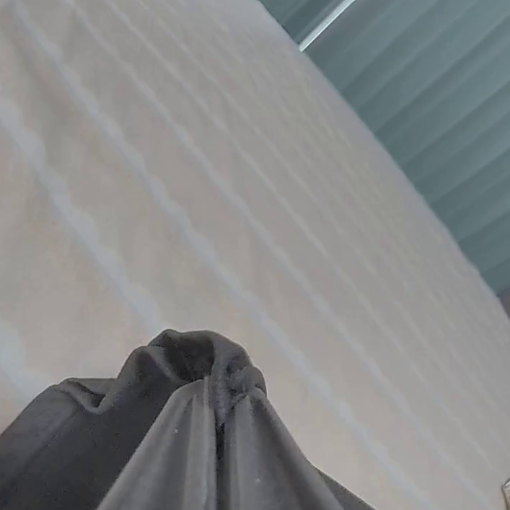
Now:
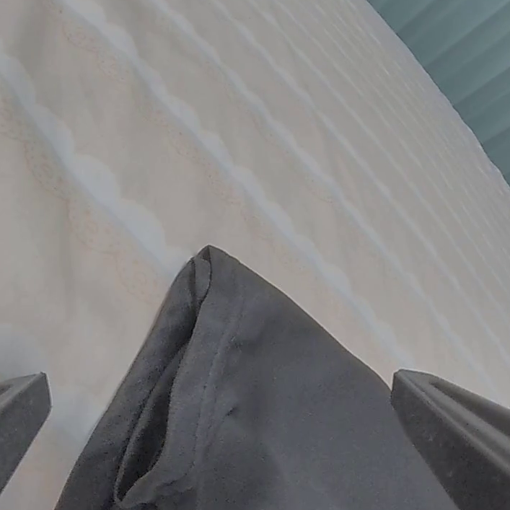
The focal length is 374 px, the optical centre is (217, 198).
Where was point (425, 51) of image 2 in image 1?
[404, 150]
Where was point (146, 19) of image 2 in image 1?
[70, 122]
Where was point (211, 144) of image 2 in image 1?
[107, 259]
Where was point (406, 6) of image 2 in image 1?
[385, 106]
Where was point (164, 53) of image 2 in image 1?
[80, 159]
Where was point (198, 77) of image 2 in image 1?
[111, 186]
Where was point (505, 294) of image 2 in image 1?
[471, 406]
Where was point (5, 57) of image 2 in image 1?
out of view
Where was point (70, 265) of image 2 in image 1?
out of view
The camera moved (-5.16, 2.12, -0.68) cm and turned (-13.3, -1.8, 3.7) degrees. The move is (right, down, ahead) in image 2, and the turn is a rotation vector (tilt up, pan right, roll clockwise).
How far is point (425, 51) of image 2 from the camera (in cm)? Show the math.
Match in image 1: (404, 150)
Lens distortion: too large to triangulate
Estimated depth: about 130.1 cm
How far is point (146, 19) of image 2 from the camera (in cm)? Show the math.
Match in image 1: (70, 122)
Lens distortion: too large to triangulate
Estimated depth: about 24.2 cm
